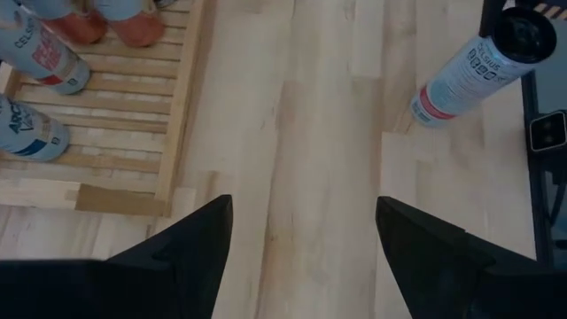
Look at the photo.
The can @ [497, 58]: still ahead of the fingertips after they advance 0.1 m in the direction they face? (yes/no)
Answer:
yes
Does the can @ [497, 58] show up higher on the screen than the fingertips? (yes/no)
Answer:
yes
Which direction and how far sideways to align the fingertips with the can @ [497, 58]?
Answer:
17.3 cm to the right
